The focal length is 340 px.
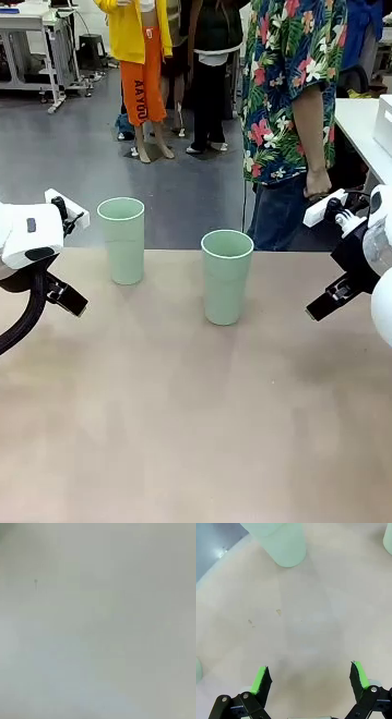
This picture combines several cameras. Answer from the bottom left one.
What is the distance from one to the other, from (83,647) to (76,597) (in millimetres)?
41

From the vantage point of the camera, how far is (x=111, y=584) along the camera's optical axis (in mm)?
287

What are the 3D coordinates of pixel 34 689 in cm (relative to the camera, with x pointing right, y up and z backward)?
(-4.7, -5.1, -25.0)

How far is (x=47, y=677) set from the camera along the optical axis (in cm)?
25.5

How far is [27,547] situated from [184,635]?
153 millimetres

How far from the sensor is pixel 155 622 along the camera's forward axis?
0.949 feet

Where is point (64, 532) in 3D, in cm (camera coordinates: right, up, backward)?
(-2.8, 7.6, -28.7)

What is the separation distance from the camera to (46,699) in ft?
0.822

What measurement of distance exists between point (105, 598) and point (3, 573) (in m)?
0.085

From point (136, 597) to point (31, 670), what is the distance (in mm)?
107

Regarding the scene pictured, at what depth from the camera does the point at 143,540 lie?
30.6 centimetres

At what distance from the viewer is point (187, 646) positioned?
292 millimetres

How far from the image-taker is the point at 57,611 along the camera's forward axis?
269mm

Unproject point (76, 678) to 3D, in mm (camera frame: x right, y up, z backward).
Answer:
(-16, -44, -260)

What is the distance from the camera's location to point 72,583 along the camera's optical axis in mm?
278

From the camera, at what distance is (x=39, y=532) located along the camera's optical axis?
0.282 metres

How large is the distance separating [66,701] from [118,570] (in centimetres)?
11.9

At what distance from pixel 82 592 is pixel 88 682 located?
0.072 meters
